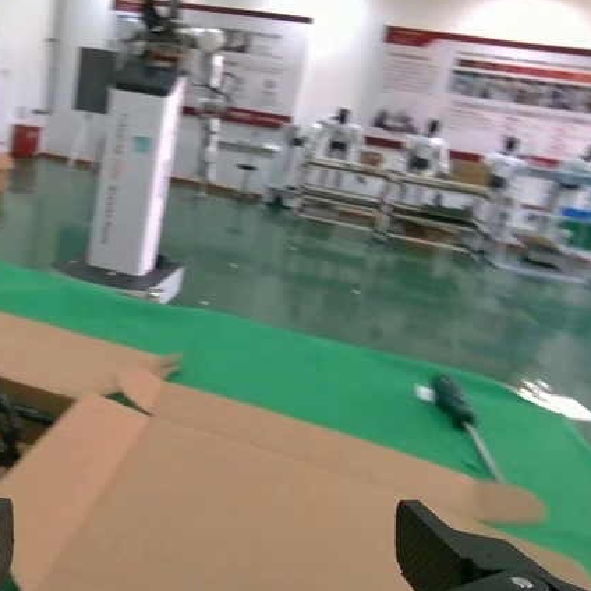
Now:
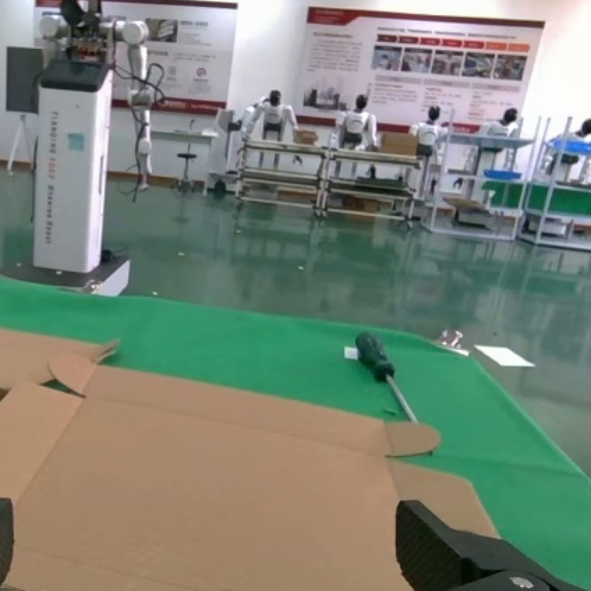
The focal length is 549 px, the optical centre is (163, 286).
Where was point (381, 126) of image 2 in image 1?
[452, 153]
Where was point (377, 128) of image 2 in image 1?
[448, 155]
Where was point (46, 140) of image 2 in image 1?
[112, 140]
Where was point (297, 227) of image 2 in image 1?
[353, 250]
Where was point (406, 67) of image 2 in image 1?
[485, 94]
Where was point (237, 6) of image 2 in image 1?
[313, 21]
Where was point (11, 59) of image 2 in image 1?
[83, 59]
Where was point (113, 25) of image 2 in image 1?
[189, 32]
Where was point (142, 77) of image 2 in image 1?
[214, 85]
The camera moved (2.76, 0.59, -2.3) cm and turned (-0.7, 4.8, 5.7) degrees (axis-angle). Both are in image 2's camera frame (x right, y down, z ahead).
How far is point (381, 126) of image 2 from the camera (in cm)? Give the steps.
In image 1: (452, 153)
Lens distortion: small
With the camera's turn undone = (452, 153) rotated by (0.7, -4.8, -5.7) degrees = (382, 126)
Parallax in x = 382 - 381 = 1 px, too small to triangulate
Estimated depth ≈ 626.2 cm
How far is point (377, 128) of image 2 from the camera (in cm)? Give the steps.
In image 1: (448, 155)
Lens distortion: small
With the camera's turn undone = (448, 155) rotated by (0.7, -4.8, -5.7) degrees = (379, 128)
Parallax in x = 379 - 377 = 2 px, too small to triangulate
Estimated depth ≈ 627.9 cm
